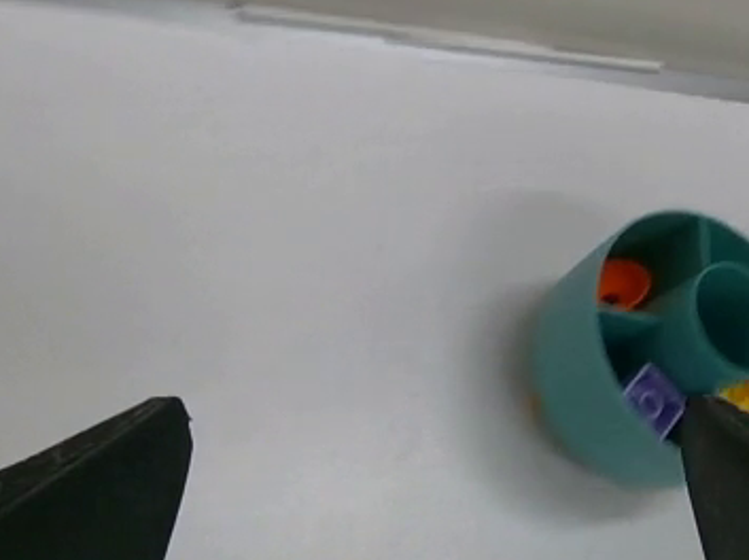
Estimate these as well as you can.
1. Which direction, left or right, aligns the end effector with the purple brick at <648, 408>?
right
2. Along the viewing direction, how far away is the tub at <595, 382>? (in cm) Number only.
42.9
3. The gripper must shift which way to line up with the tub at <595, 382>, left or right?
right
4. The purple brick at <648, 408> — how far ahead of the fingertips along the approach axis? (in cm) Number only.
16.2
